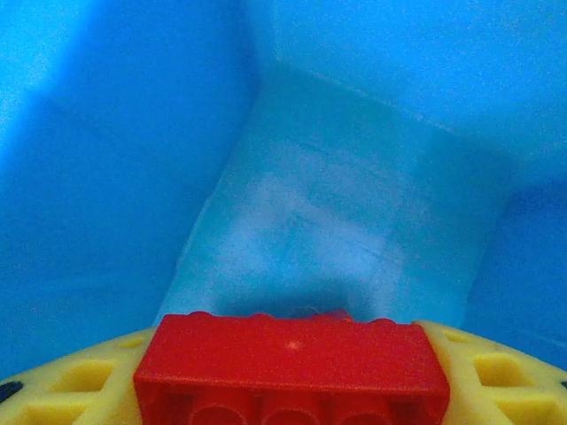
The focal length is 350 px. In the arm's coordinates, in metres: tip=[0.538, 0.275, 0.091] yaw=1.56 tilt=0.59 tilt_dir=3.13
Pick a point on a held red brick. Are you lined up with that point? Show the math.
Held red brick: pixel (292, 359)
Spot straight below the gripper: (288, 343)
Error right in the picture: about 0.001 m
Error up in the picture: about 0.003 m
Picture right, in the arm's axes = (cos(yaw), sin(yaw)) = (cos(1.56), sin(1.56)) = (0.011, 1.000)
Picture up, in the arm's axes = (-sin(yaw), cos(yaw)) = (-1.000, 0.011)
Move = error right * picture right + error up * picture up = 0.001 * (0.011, 1.000) + 0.003 * (-1.000, 0.011) = (-0.003, 0.001) m
Target = tip + move = (0.538, 0.275) + (-0.003, 0.001) = (0.535, 0.276) m
Distance to move = sqrt((-0.003)^2 + 0.001^2) = 0.003 m
Lined up (within 0.02 m)? 0.003 < 0.02, so yes
